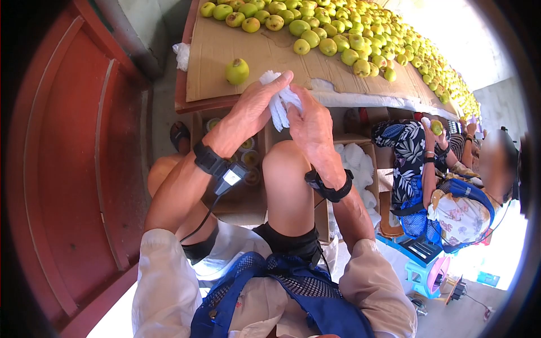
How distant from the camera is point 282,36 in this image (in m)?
0.44

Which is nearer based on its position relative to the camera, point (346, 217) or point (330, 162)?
point (330, 162)

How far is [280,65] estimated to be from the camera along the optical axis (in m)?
0.43

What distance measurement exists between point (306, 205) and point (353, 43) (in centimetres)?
55.4

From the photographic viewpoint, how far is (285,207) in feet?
1.24

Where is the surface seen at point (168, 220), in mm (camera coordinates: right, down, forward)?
(-176, 80, 261)

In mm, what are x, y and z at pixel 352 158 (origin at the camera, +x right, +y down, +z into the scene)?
(321, -61, 606)

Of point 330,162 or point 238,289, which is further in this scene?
point 330,162

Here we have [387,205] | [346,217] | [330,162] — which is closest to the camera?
[330,162]

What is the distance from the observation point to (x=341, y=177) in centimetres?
29.4

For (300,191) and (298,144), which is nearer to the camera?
(298,144)

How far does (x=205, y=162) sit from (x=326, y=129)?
0.21 metres

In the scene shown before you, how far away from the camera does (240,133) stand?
0.901 feet

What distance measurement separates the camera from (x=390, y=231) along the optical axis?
66.5 centimetres

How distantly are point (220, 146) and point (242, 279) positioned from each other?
0.749ft

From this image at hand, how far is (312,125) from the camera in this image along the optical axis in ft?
0.87

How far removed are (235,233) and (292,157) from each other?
11.42 inches

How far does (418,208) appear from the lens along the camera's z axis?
0.51 meters

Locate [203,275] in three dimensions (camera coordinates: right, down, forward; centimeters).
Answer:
(-18.8, 28.9, 41.2)

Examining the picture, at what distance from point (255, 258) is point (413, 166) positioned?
0.66m

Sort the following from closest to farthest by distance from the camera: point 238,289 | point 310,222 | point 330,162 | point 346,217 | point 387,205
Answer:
point 238,289 → point 330,162 → point 346,217 → point 310,222 → point 387,205

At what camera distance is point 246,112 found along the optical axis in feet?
0.85

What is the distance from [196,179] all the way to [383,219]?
0.83 m
